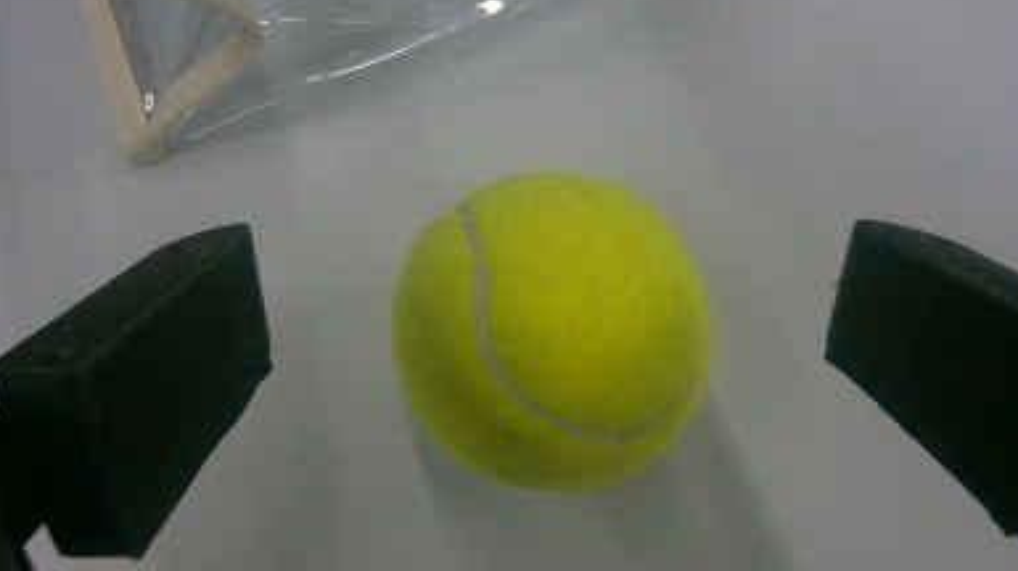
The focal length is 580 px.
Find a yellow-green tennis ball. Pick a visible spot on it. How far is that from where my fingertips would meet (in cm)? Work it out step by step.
Where the fingertips would meet: pixel (552, 287), depth ≈ 11.2 cm
Yellow-green tennis ball: pixel (556, 334), depth ≈ 9.4 cm
Ahead = object depth - fingertip depth = 9.4 - 11.2 = -1.8 cm
Right of the fingertips ≈ -0.1 cm
Down from the fingertips ≈ 0.7 cm
Distance = √(ahead² + right² + down²) = √((-1.8)² + (-0.1)² + 0.7²) = 1.9 cm
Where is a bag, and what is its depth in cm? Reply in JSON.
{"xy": [241, 22], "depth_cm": 14.9}
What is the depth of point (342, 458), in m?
0.15
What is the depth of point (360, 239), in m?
0.17
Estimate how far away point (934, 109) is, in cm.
17.1
